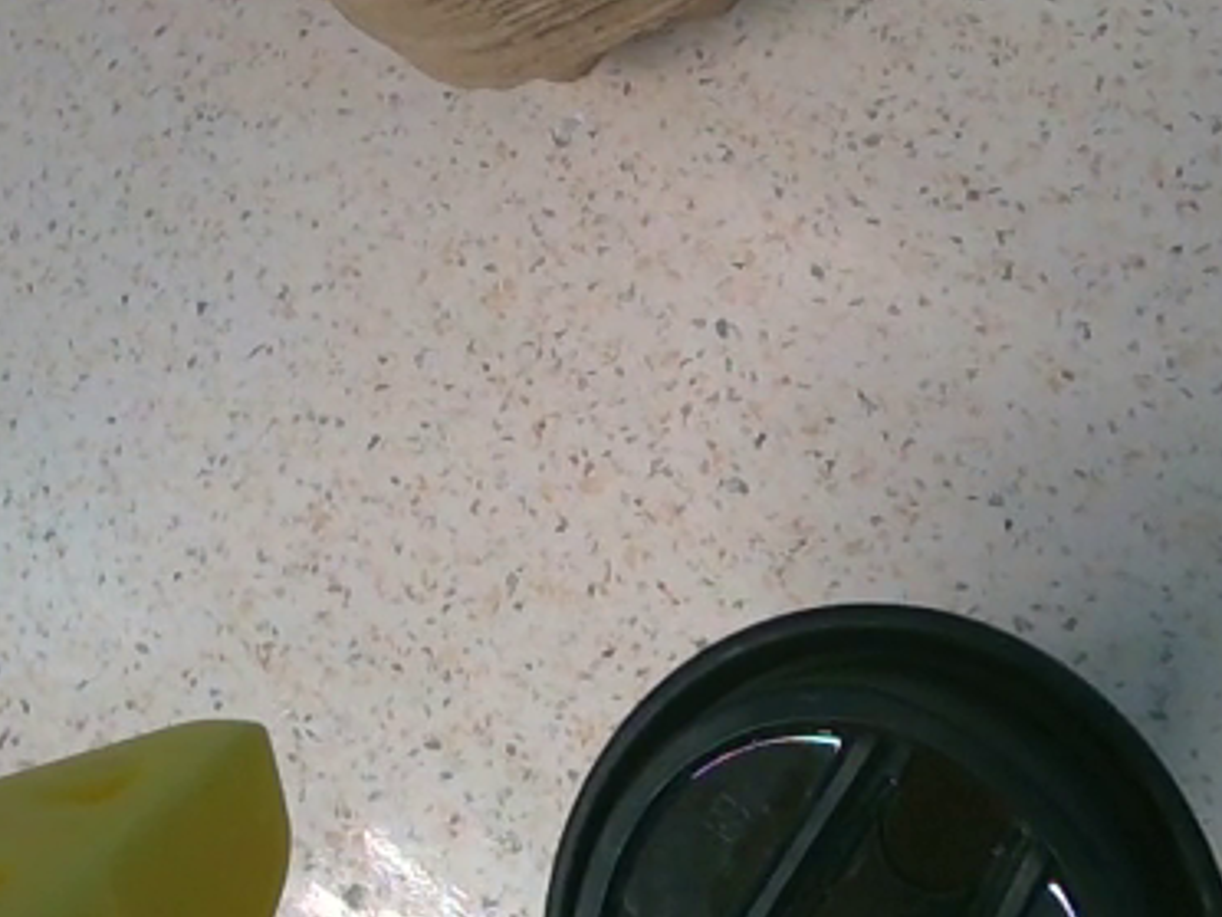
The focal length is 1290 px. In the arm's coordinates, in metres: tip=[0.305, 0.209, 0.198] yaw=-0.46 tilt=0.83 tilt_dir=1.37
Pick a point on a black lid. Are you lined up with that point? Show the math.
Black lid: at (891, 866)
Where the gripper would land if lowered vertically: (923, 773)
Error right in the picture ≈ -0.005 m
Error up in the picture ≈ -0.010 m
Picture right, in the arm's axes = (cos(yaw), sin(yaw)) = (cos(-0.46), sin(-0.46)) = (0.896, -0.444)
Picture up, in the arm's axes = (-sin(yaw), cos(yaw)) = (0.444, 0.896)
Move = error right * picture right + error up * picture up = -0.005 * (0.896, -0.444) + (-0.010) * (0.444, 0.896) = (-0.009, -0.007) m
Goal = tip + move = (0.305, 0.209) + (-0.009, -0.007) = (0.296, 0.202) m
Length of the move = sqrt((-0.009)^2 + (-0.007)^2) = 0.011 m
Lined up (within 0.02 m)? 0.011 < 0.02, so yes
